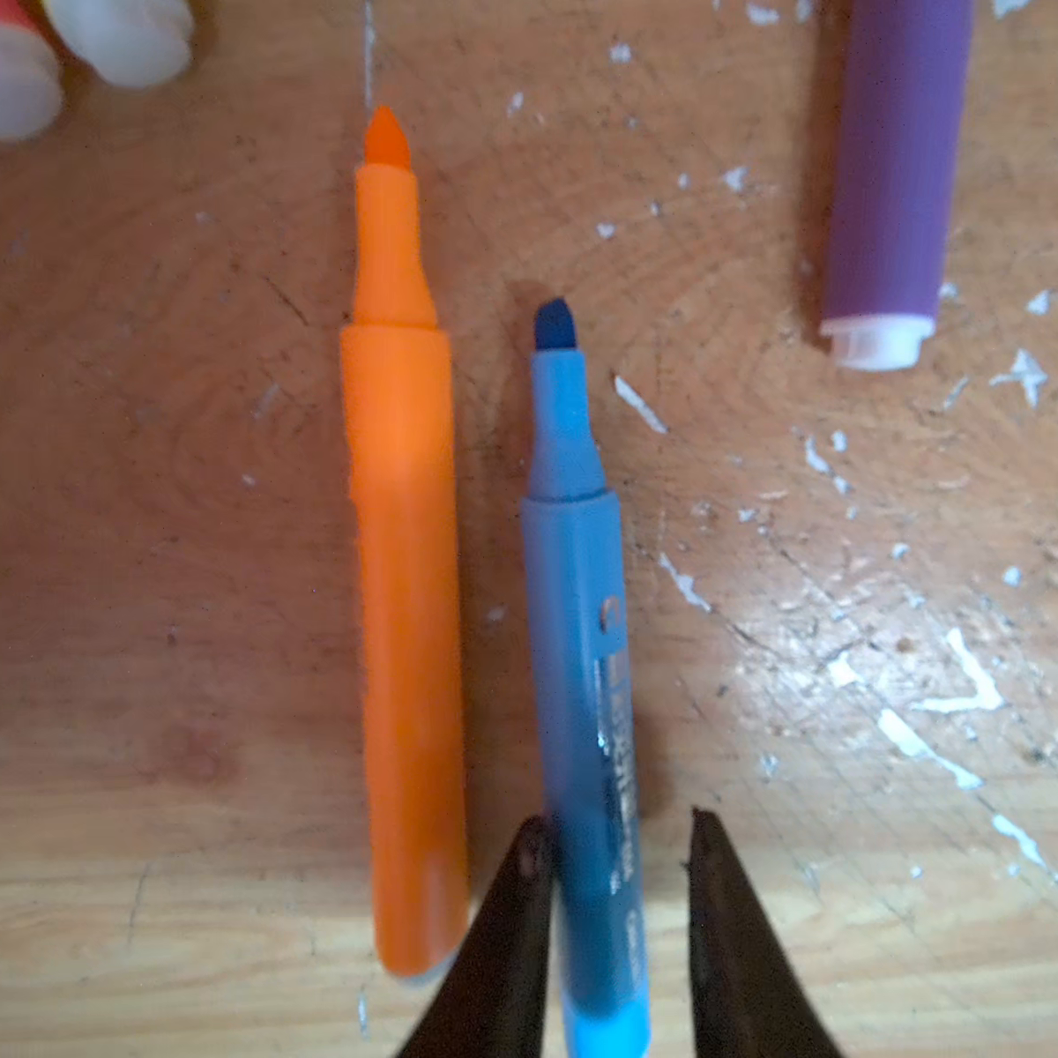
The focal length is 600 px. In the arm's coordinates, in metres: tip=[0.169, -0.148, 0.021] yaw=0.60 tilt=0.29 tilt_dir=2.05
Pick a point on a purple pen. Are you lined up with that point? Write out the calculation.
Purple pen: at (908, 46)
Going straight down, the gripper lands at: (604, 852)
Offset right in the picture ≈ 0.039 m
Offset up in the picture ≈ 0.108 m
Picture right, in the arm's axes = (cos(yaw), sin(yaw)) = (cos(0.60), sin(0.60)) = (0.825, 0.565)
Picture up, in the arm's axes = (-sin(yaw), cos(yaw)) = (-0.565, 0.825)
Move = offset right × picture right + offset up × picture up = 0.039 × (0.825, 0.565) + 0.108 × (-0.565, 0.825) = (-0.029, 0.111) m
Target = tip + move = (0.169, -0.148) + (-0.029, 0.111) = (0.140, -0.037) m
Length of the move = √((-0.029)² + 0.111²) = 0.115 m
Lined up (within 0.02 m)? 0.115 ≥ 0.02, so no
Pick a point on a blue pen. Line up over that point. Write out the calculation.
Blue pen: at (573, 531)
Going straight down, the gripper lands at: (604, 852)
Offset right in the picture ≈ -0.004 m
Offset up in the picture ≈ 0.049 m
Picture right, in the arm's axes = (cos(yaw), sin(yaw)) = (cos(0.60), sin(0.60)) = (0.825, 0.565)
Picture up, in the arm's axes = (-sin(yaw), cos(yaw)) = (-0.565, 0.825)
Move = offset right × picture right + offset up × picture up = -0.004 × (0.825, 0.565) + 0.049 × (-0.565, 0.825) = (-0.031, 0.038) m
Target = tip + move = (0.169, -0.148) + (-0.031, 0.038) = (0.138, -0.110) m
Length of the move = √((-0.031)² + 0.038²) = 0.049 m
Already lined up (within 0.02 m)? 0.049 ≥ 0.02, so no
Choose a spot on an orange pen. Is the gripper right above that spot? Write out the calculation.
Orange pen: at (397, 354)
Going straight down, the gripper lands at: (604, 852)
Offset right in the picture ≈ -0.029 m
Offset up in the picture ≈ 0.072 m
Picture right, in the arm's axes = (cos(yaw), sin(yaw)) = (cos(0.60), sin(0.60)) = (0.825, 0.565)
Picture up, in the arm's axes = (-sin(yaw), cos(yaw)) = (-0.565, 0.825)
Move = offset right × picture right + offset up × picture up = -0.029 × (0.825, 0.565) + 0.072 × (-0.565, 0.825) = (-0.065, 0.043) m
Target = tip + move = (0.169, -0.148) + (-0.065, 0.043) = (0.104, -0.105) m
Length of the move = √((-0.065)² + 0.043²) = 0.078 m
Lined up (within 0.02 m)? 0.078 ≥ 0.02, so no
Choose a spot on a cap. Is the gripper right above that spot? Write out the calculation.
Cap: at (873, 343)
Going straight down, the gripper lands at: (604, 852)
Offset right in the picture ≈ 0.038 m
Offset up in the picture ≈ 0.073 m
Picture right, in the arm's axes = (cos(yaw), sin(yaw)) = (cos(0.60), sin(0.60)) = (0.825, 0.565)
Picture up, in the arm's axes = (-sin(yaw), cos(yaw)) = (-0.565, 0.825)
Move = offset right × picture right + offset up × picture up = 0.038 × (0.825, 0.565) + 0.073 × (-0.565, 0.825) = (-0.010, 0.082) m
Target = tip + move = (0.169, -0.148) + (-0.010, 0.082) = (0.159, -0.066) m
Length of the move = √((-0.010)² + 0.082²) = 0.083 m
Lined up (within 0.02 m)? 0.083 ≥ 0.02, so no
